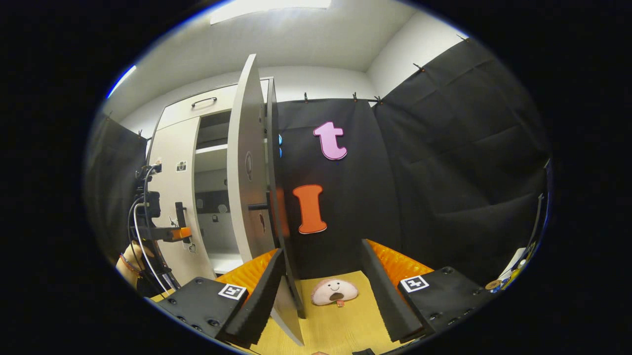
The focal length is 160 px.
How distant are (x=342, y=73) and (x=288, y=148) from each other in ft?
3.636

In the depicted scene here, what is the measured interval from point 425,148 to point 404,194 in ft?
0.721

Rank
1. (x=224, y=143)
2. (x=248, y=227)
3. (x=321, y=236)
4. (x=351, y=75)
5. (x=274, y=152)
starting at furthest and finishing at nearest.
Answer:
1. (x=351, y=75)
2. (x=321, y=236)
3. (x=224, y=143)
4. (x=274, y=152)
5. (x=248, y=227)

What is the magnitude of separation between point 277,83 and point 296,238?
119.6cm

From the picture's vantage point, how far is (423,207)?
0.466 metres

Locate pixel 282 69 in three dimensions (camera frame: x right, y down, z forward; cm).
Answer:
(-30.4, -109.5, 100.7)

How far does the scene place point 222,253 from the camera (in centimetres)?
33.3

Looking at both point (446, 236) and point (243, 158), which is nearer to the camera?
point (243, 158)

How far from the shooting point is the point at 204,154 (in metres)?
0.264

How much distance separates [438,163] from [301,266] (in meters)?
0.628

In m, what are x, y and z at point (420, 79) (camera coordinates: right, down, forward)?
(0.380, -0.426, 0.362)

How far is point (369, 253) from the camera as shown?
0.112 meters

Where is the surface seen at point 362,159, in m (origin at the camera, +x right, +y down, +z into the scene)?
(0.176, -0.099, 0.594)

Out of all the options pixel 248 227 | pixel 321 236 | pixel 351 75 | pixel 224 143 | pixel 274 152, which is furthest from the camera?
pixel 351 75

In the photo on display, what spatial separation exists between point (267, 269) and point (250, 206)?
0.208 ft

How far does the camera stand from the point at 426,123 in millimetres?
409

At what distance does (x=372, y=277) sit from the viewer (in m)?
0.090

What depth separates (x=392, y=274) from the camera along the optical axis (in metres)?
0.076

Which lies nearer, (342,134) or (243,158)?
(243,158)

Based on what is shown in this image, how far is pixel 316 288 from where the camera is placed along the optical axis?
33.2 cm

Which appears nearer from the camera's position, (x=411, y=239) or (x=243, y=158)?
(x=243, y=158)

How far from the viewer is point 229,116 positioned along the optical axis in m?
0.290

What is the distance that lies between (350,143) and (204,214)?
600 millimetres
